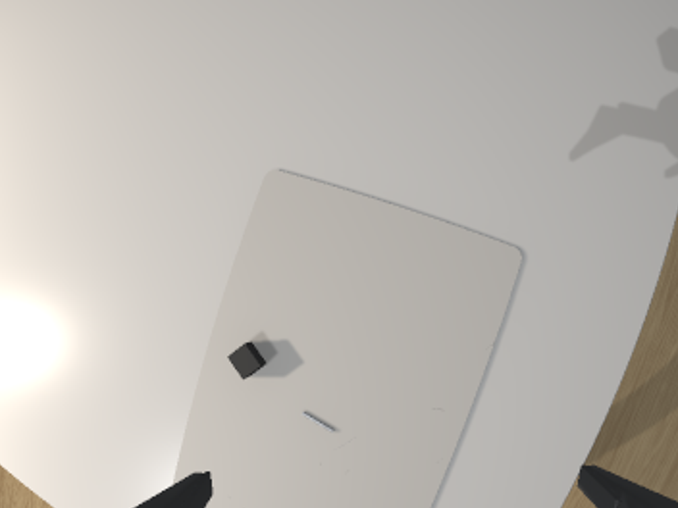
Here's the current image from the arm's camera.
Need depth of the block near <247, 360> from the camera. The distance between the camera and the block near <247, 360> comes out to 36.5 cm.
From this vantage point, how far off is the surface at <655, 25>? The surface at <655, 25> sits 37.2 cm from the camera.
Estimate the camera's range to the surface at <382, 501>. From where the picture was taken, the surface at <382, 501> is about 35.2 cm away.
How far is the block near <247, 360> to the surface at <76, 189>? As the crow flies, the block near <247, 360> to the surface at <76, 189> is 26.9 cm.
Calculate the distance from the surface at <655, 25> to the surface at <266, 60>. distance from the surface at <655, 25> to the surface at <266, 60> is roughly 40.9 cm
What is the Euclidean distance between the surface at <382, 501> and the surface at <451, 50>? The 3D distance between the surface at <382, 501> and the surface at <451, 50> comes to 41.2 cm.
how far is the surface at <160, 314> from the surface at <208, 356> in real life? The Euclidean distance from the surface at <208, 356> to the surface at <160, 314> measures 6.3 cm.
